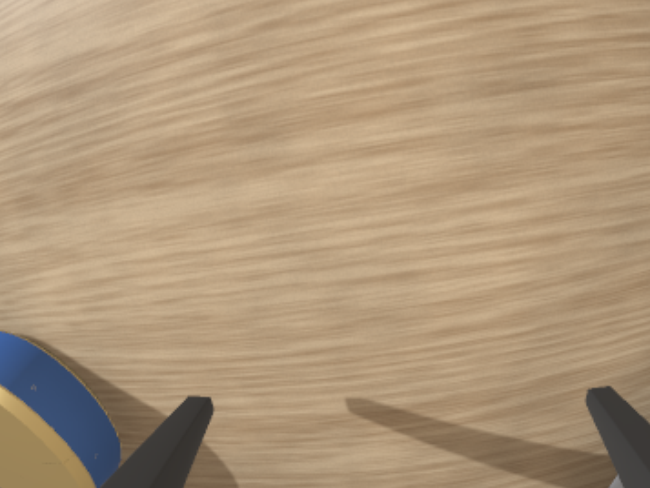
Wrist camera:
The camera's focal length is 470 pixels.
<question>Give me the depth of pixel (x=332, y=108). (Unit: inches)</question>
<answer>4.5 inches</answer>
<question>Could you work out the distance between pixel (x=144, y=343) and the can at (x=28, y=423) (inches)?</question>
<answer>2.2 inches</answer>
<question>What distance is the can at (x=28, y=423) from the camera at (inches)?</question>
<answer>5.3 inches</answer>
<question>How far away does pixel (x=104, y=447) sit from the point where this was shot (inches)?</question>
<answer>6.3 inches</answer>
